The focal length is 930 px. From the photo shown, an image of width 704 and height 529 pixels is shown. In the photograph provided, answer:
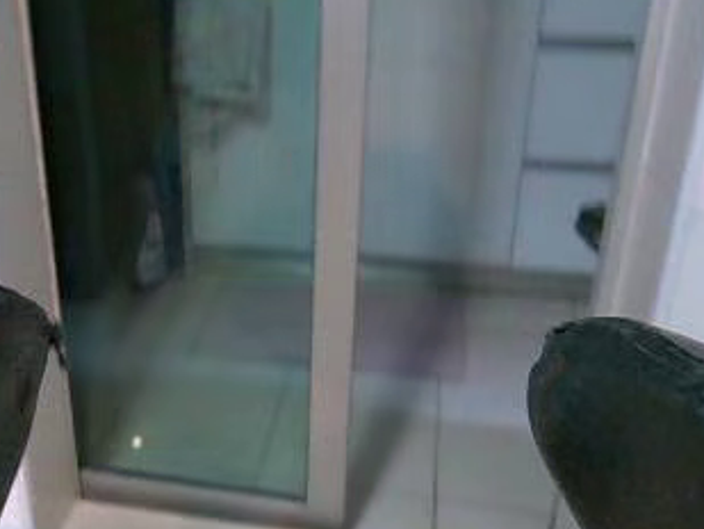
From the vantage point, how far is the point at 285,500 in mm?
1202

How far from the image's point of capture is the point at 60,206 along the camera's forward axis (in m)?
1.108

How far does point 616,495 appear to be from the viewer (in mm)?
92

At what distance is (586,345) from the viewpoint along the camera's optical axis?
9.8cm

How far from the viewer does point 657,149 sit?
2.723ft

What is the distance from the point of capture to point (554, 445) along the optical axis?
10.5cm

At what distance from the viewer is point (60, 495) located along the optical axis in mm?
1179

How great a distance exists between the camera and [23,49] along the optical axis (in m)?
0.975

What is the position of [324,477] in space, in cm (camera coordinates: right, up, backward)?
(-3.8, -26.8, -116.5)

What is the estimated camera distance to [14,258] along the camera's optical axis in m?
0.998
